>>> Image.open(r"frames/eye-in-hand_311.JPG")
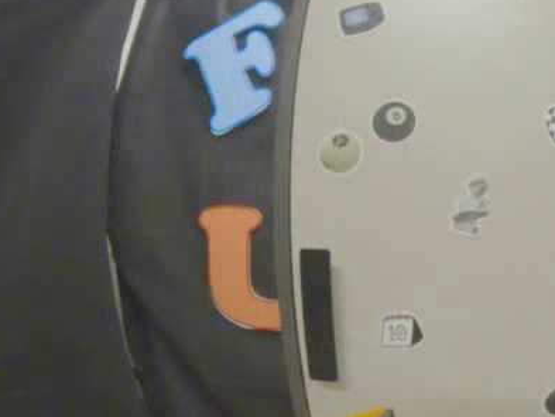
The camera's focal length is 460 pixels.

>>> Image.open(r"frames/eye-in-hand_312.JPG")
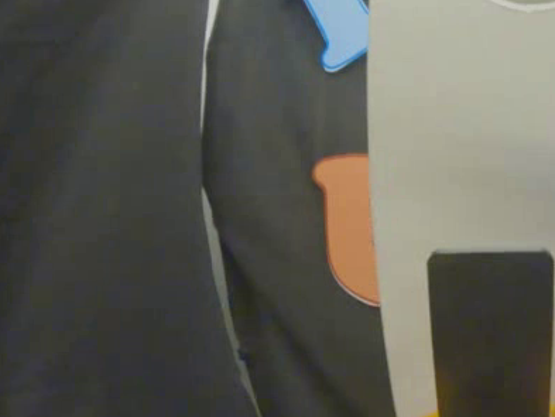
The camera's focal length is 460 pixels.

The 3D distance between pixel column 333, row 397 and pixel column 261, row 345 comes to 20.9 cm.
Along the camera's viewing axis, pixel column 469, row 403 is 9.9 cm out.
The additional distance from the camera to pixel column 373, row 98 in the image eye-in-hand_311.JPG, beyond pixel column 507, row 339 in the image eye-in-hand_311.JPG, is 6.3 cm.
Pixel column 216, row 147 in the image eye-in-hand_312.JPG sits 103.7 cm from the camera.
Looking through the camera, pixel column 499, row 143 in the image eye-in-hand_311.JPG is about 39.1 cm away.
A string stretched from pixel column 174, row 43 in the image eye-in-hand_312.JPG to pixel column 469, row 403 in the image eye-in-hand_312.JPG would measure 108.0 cm.
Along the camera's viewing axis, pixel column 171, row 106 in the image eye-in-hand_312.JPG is 101.0 cm out.
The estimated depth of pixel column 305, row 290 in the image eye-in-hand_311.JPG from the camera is 46.1 cm.
